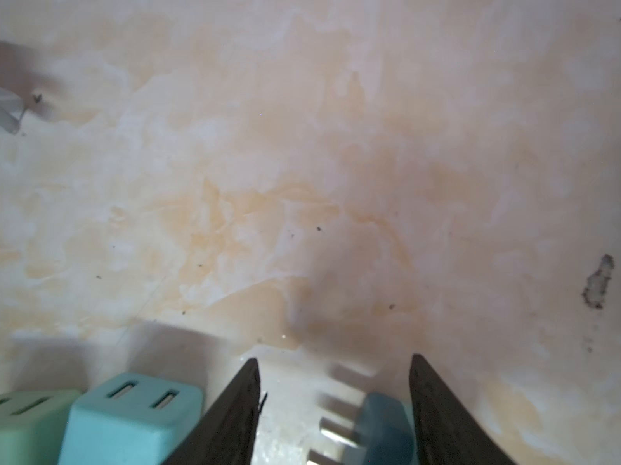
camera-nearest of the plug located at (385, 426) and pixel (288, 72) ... The plug located at (385, 426)
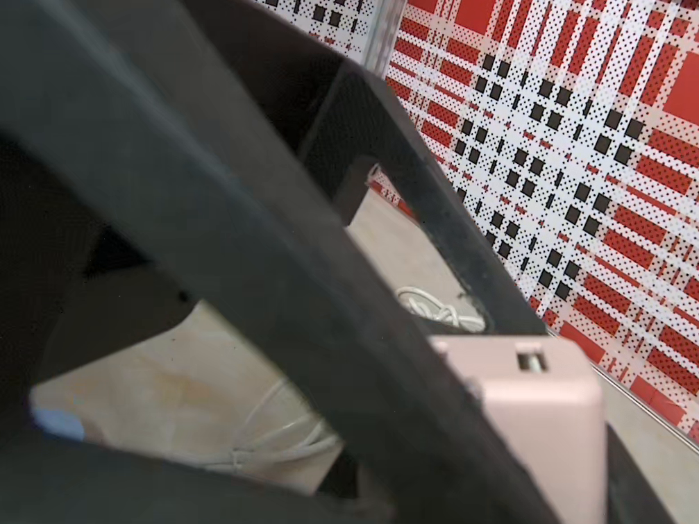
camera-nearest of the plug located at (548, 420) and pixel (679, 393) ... The plug located at (548, 420)
